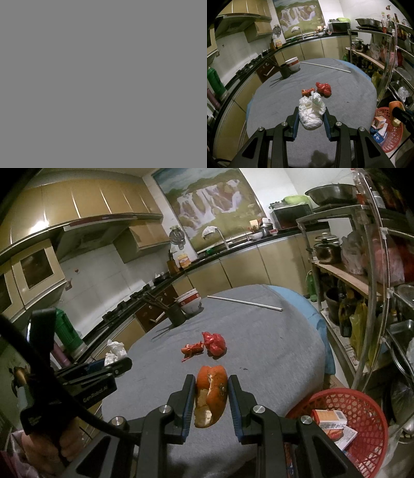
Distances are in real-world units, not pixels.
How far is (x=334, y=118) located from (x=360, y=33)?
5.951 feet

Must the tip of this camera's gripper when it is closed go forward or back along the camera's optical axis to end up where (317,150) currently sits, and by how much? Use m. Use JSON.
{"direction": "forward", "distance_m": 0.071}

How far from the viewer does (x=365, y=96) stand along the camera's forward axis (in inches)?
11.85

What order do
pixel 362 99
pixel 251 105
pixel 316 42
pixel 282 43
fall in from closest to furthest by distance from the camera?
pixel 362 99 < pixel 251 105 < pixel 316 42 < pixel 282 43

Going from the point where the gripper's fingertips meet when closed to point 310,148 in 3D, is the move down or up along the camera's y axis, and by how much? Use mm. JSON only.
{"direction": "down", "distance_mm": 165}

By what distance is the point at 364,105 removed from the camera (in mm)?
271

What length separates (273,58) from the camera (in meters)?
1.122

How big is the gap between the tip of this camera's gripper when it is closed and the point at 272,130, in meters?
0.073

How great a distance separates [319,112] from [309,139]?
200mm

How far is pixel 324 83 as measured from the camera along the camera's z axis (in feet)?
1.489

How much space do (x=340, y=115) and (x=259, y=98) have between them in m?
0.542

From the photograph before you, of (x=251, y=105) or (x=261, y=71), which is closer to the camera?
(x=251, y=105)

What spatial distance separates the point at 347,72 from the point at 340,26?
1.525 meters

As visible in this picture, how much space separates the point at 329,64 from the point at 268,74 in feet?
2.483

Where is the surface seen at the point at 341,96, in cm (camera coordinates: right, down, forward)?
(14.6, 3.7, 34.6)

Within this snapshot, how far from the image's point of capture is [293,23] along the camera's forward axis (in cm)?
150.3

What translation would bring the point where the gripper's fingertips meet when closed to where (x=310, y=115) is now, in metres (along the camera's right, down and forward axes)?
(0.001, 0.001, -0.030)

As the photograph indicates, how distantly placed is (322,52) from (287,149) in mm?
1652

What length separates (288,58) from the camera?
1.577 metres

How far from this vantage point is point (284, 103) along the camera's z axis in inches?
15.89

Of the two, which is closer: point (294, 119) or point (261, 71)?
point (294, 119)

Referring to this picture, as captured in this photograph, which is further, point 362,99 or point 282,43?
point 282,43

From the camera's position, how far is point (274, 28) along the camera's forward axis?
1498 millimetres

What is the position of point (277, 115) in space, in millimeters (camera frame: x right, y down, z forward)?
(-159, 134, 349)

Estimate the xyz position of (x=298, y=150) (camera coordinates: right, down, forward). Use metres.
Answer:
(-0.040, 0.213, 0.212)

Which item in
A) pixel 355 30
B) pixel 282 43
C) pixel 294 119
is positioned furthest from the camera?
pixel 282 43

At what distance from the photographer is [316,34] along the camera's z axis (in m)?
1.665
